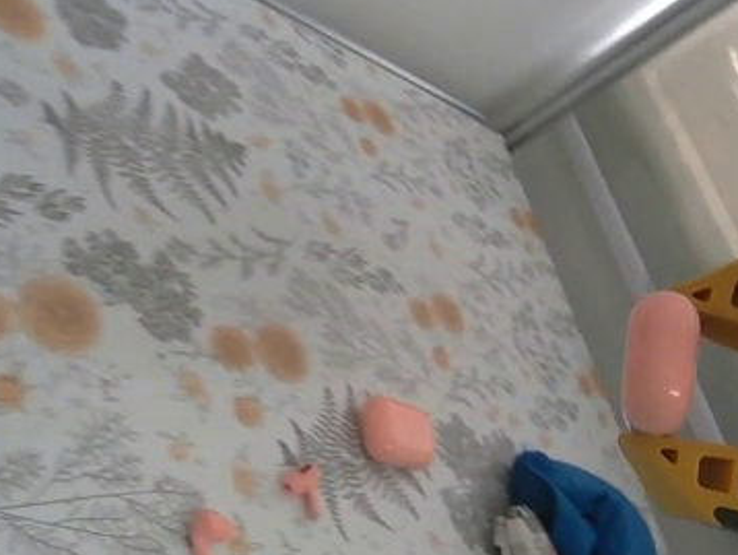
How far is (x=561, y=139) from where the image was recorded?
104.9cm

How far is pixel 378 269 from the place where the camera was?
634mm

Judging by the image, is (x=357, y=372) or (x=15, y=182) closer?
(x=15, y=182)

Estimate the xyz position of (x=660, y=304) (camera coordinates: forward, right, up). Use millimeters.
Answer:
(246, 89, -8)

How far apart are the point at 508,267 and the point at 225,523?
19.63 inches

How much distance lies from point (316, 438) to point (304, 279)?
0.390 ft

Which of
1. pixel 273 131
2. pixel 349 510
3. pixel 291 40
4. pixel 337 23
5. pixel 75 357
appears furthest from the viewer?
pixel 337 23

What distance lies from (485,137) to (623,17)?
0.676 ft

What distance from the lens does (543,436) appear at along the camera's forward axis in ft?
2.306

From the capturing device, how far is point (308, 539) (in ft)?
1.448

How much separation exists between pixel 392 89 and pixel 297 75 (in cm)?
15.4

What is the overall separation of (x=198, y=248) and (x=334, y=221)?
0.152 m

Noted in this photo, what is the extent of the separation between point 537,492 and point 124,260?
342mm

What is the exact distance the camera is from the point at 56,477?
35.1 centimetres

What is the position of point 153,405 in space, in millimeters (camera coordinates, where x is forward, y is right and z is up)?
(410, -109, -65)

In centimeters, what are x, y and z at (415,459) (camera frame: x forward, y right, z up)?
(52.1, 3.0, -11.8)

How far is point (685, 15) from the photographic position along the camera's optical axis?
90.7 cm

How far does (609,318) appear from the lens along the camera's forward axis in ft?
3.216

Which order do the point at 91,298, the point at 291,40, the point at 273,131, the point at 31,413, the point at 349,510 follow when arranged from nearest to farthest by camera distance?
the point at 31,413 < the point at 91,298 < the point at 349,510 < the point at 273,131 < the point at 291,40

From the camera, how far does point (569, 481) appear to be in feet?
2.008

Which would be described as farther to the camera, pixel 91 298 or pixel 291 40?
pixel 291 40

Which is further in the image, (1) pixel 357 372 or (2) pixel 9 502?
(1) pixel 357 372

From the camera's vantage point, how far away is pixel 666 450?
25.7 centimetres
